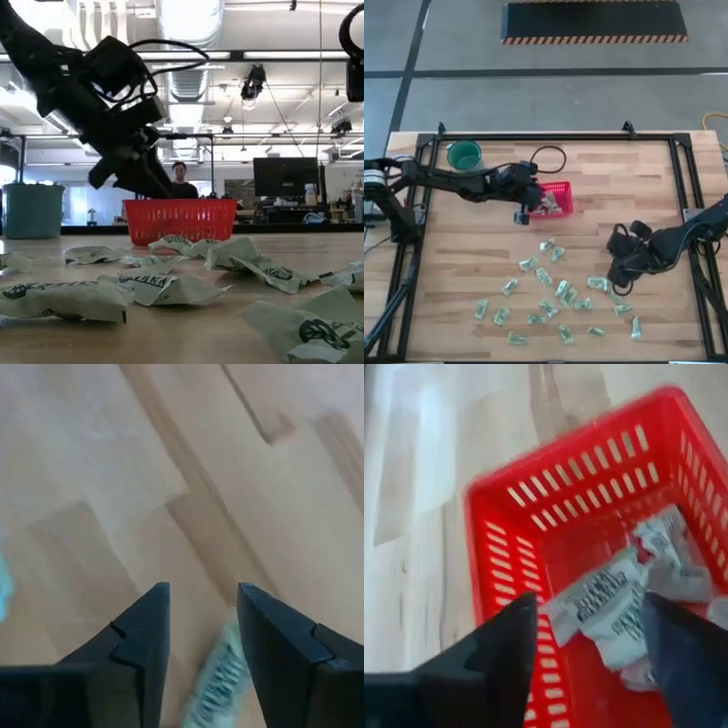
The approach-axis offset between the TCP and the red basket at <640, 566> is 5 cm.
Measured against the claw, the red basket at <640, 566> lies right.
